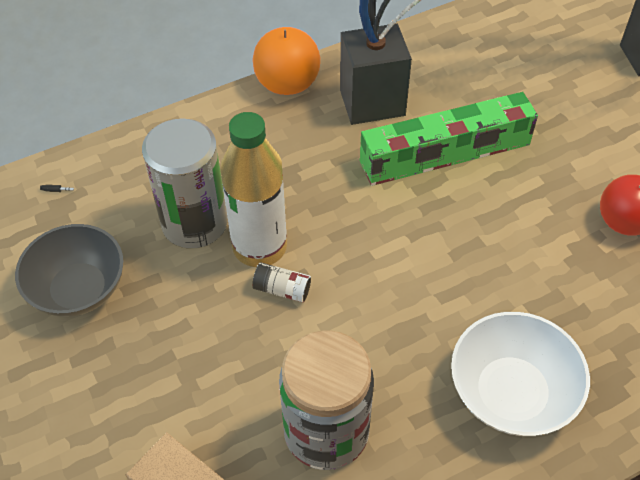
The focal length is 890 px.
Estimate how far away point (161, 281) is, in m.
0.854
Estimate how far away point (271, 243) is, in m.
0.836
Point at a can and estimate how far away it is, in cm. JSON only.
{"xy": [186, 182], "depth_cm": 78.8}
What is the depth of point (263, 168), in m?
0.757
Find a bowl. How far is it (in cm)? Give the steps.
Position in the image: (69, 270)
Opposite edges: (15, 270), (121, 270)
Size in the image = 121 − 15 = 106 px
Real size ≈ 9.5 cm
Distance from the camera = focal length × real size / size in the image = 890 × 9.5 / 106 = 79.8 cm
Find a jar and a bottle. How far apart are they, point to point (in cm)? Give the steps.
Jar: pixel (326, 399), depth ≈ 65.3 cm
Bottle: pixel (254, 192), depth ≈ 76.7 cm
Gap in the image plane ≈ 16.9 cm
Depth gap = 76.7 − 65.3 = 11.4 cm
Total distance = √(gap in the image plane² + depth gap²) = √(16.9² + 11.4²) = 20.4 cm
